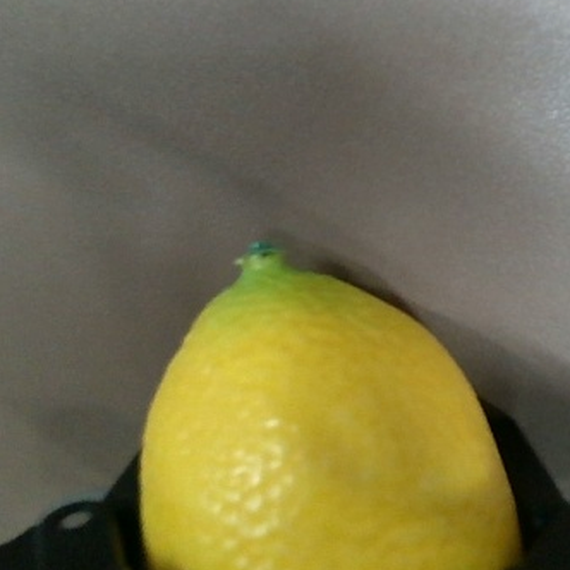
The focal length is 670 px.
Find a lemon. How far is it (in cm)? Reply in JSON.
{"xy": [321, 467], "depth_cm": 9.3}
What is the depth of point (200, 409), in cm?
10.2
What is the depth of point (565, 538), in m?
0.104
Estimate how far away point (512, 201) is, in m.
0.131
